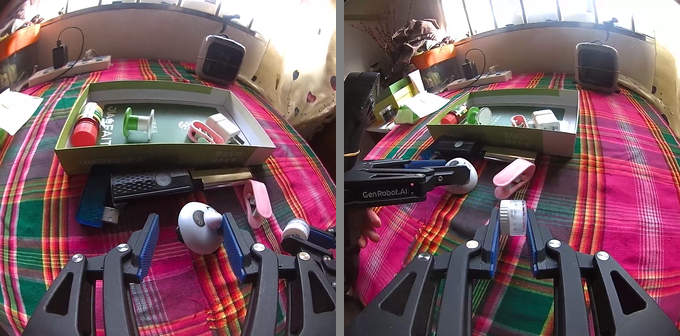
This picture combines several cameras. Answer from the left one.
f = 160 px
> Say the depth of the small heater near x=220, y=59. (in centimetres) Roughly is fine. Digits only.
32
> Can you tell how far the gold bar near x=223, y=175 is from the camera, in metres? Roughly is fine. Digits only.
0.16
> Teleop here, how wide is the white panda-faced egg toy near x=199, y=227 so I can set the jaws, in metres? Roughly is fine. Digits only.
0.03
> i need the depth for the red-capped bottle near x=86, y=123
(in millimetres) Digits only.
130
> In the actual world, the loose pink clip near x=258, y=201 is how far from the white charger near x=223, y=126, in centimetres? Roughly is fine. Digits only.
11
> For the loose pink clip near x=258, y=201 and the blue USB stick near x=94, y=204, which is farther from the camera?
loose pink clip
